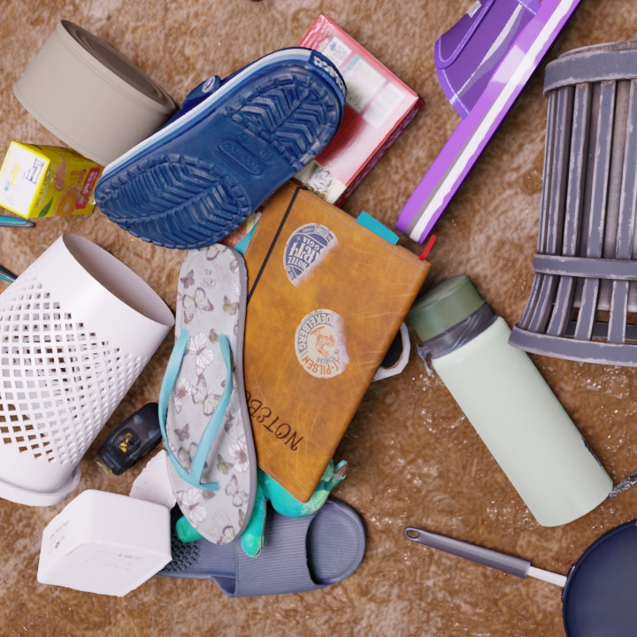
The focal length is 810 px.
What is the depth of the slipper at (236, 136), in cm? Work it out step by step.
Edge pixels: (130, 233), (325, 57)
Actual size across the view ≈ 22.1 cm
Size in the image = √((325 - 130)² + (233 - 57)²) = 263 px
Depth = focal length · actual size / size in the image = 810 · 22.1 / 263 = 68.1 cm
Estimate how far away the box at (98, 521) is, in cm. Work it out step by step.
Edge pixels: (37, 577), (175, 503)
Actual size across the view ≈ 15.3 cm
Size in the image = √((175 - 37)² + (577 - 503)²) = 157 px
Depth = focal length · actual size / size in the image = 810 · 15.3 / 157 = 78.9 cm
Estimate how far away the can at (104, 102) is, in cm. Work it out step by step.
Edge pixels: (40, 49), (148, 137)
Actual size across the view ≈ 12.7 cm
Size in the image = √((148 - 40)² + (137 - 49)²) = 139 px
Depth = focal length · actual size / size in the image = 810 · 12.7 / 139 = 74.0 cm
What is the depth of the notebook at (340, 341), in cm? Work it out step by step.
Edge pixels: (379, 237), (259, 468)
Actual size across the view ≈ 22.6 cm
Size in the image = √((379 - 259)² + (468 - 237)²) = 260 px
Depth = focal length · actual size / size in the image = 810 · 22.6 / 260 = 70.4 cm
